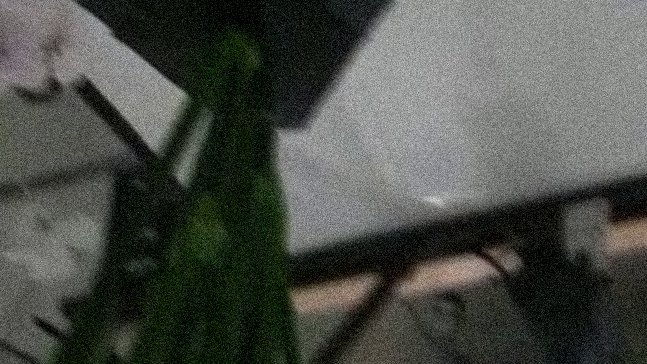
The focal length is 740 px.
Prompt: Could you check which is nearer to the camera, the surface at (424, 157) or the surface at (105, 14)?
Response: surface at (105, 14)

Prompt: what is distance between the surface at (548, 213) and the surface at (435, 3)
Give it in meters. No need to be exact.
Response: 0.36

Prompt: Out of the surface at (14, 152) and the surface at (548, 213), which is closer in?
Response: surface at (548, 213)

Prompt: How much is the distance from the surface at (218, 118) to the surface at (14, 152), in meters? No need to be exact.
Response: 2.20

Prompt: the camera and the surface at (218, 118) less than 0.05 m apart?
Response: No

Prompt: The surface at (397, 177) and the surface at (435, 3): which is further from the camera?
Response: surface at (397, 177)

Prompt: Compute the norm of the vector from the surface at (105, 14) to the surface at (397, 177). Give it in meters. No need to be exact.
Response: 0.75

